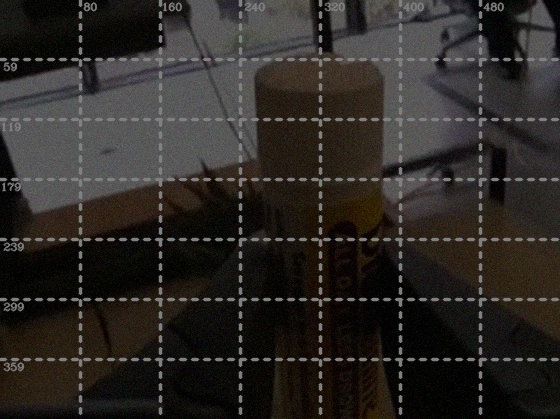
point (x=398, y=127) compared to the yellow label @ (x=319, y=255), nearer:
the yellow label @ (x=319, y=255)
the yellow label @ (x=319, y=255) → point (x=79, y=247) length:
0.5 m
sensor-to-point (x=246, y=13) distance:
3.6 m
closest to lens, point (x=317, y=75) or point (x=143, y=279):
point (x=317, y=75)
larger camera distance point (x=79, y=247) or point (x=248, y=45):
point (x=248, y=45)
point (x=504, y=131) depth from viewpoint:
2.7 m
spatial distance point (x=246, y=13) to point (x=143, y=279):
3.3 m
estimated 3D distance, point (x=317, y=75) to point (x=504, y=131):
2.8 m
